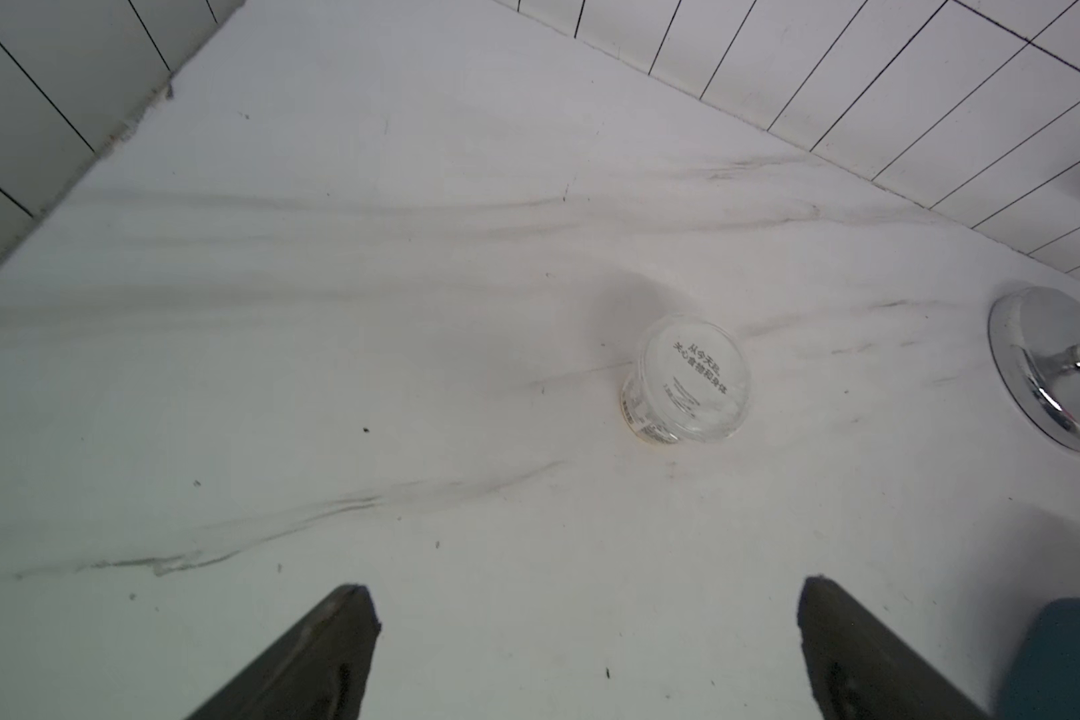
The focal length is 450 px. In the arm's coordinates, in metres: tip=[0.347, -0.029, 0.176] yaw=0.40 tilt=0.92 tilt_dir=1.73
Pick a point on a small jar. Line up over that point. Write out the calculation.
Small jar: at (690, 380)
Spot straight below the gripper: (480, 572)
Error right in the picture ≈ 0.100 m
Error up in the picture ≈ 0.089 m
Picture right, in the arm's axes = (cos(yaw), sin(yaw)) = (cos(0.40), sin(0.40)) = (0.921, 0.389)
Picture up, in the arm's axes = (-sin(yaw), cos(yaw)) = (-0.389, 0.921)
Move = error right × picture right + error up × picture up = 0.100 × (0.921, 0.389) + 0.089 × (-0.389, 0.921) = (0.057, 0.121) m
New position = tip + move = (0.347, -0.029) + (0.057, 0.121) = (0.404, 0.092) m
Length of the move = √(0.057² + 0.121²) = 0.134 m
Lined up to begin with (within 0.02 m)? 0.134 ≥ 0.02, so no
